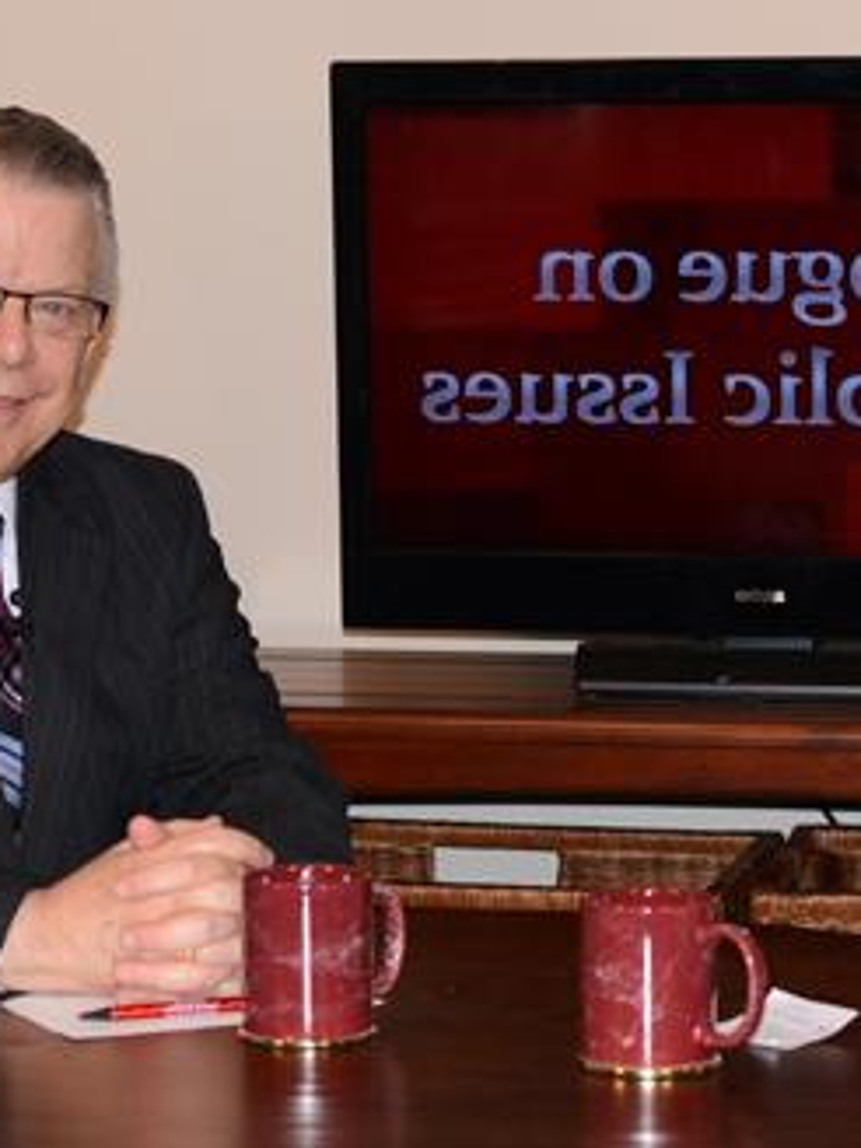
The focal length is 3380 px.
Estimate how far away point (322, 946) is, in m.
2.266
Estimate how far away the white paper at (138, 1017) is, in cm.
235.4
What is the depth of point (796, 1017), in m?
2.324
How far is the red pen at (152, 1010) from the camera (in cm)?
237.7
